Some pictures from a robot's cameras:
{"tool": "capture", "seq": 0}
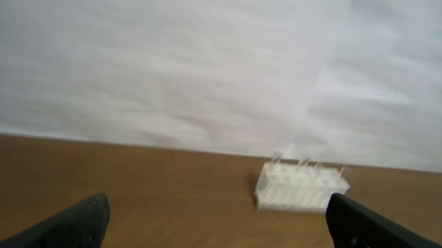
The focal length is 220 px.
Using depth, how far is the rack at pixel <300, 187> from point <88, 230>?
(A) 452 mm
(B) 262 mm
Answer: A
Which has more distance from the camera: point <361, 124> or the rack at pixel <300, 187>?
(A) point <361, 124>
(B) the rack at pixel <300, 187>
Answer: A
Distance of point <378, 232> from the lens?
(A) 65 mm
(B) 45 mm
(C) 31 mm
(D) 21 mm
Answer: A
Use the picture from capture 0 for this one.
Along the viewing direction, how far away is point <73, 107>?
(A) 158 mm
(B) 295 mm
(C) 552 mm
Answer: C
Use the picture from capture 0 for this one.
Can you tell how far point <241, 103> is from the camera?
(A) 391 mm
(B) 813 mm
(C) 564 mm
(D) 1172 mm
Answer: C
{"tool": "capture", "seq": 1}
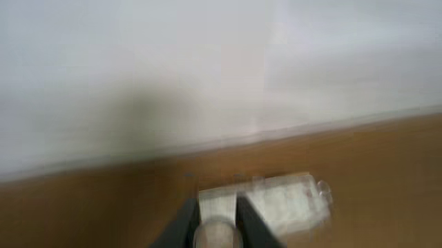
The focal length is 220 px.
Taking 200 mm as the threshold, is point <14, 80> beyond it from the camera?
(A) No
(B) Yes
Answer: B
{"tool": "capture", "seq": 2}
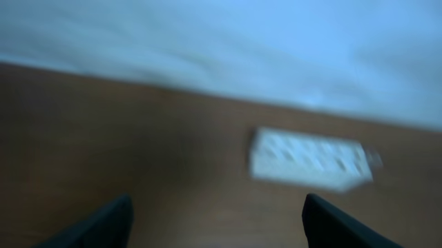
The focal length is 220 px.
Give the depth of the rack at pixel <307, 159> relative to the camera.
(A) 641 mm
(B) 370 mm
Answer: B
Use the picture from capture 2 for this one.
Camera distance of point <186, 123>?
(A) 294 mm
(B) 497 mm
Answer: B
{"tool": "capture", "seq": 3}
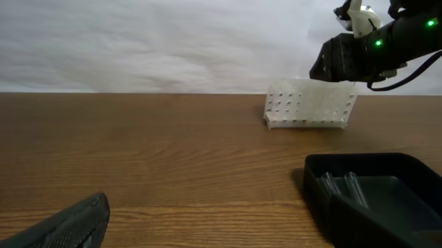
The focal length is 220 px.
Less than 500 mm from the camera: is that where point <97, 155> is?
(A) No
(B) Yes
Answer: B
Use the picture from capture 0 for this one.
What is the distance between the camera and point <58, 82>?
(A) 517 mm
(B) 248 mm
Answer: A
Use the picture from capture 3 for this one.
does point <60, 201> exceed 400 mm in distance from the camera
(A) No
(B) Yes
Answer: A
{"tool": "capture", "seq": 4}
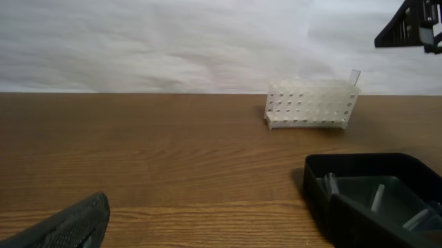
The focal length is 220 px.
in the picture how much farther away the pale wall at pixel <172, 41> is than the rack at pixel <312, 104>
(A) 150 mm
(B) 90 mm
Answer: B
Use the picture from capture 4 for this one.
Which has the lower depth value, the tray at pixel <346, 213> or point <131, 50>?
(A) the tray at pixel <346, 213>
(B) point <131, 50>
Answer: A
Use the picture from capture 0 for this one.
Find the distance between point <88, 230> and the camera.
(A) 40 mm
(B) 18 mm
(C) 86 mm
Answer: C
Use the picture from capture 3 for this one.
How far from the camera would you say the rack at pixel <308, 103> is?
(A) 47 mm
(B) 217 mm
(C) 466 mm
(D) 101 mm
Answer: C
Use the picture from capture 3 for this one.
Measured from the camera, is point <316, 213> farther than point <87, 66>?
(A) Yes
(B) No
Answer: B
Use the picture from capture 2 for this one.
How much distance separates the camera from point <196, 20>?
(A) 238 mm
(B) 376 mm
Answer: B
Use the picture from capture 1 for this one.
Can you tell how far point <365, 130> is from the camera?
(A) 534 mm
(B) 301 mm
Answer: A
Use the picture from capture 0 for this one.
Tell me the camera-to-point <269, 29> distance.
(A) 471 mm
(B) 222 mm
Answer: A
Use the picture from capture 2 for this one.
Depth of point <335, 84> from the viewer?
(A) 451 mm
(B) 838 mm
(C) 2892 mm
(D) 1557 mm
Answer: A
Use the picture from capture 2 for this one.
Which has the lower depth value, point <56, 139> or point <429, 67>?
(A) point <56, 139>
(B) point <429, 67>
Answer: B
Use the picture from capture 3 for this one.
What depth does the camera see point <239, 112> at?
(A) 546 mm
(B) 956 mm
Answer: A
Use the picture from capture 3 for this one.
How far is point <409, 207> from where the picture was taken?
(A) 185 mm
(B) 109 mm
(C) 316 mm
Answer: C
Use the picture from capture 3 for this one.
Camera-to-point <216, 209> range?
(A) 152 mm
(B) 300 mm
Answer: B
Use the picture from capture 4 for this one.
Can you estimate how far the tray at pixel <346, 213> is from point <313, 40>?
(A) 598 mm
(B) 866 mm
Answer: A
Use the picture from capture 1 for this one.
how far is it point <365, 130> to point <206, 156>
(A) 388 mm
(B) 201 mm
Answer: A
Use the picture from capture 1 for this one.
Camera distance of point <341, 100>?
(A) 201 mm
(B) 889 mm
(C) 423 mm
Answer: C
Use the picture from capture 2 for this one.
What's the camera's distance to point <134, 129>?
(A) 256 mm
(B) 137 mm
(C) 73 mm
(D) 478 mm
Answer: D
